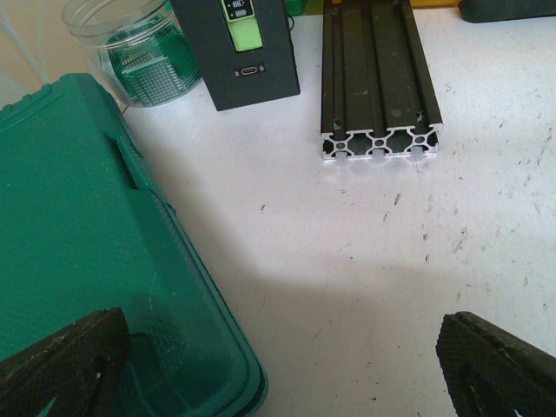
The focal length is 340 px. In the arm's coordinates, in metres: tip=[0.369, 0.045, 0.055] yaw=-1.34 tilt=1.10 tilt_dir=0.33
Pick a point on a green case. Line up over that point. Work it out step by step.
Green case: pixel (79, 244)
Spot straight below the gripper: (308, 368)
Gap right in the image ≈ -0.079 m
Gap up in the image ≈ 0.036 m
Image right, in the arm's axes = (cos(yaw), sin(yaw)) = (cos(-1.34), sin(-1.34)) = (0.229, -0.973)
Image up, in the arm's axes = (-sin(yaw), cos(yaw)) = (0.973, 0.229)
Move = gap right × image right + gap up × image up = -0.079 × (0.229, -0.973) + 0.036 × (0.973, 0.229) = (0.017, 0.085) m
New position = tip + move = (0.369, 0.045) + (0.017, 0.085) = (0.386, 0.130) m
Length of the move = √(0.017² + 0.085²) = 0.087 m
Already lined up (within 0.02 m)? 0.087 ≥ 0.02, so no
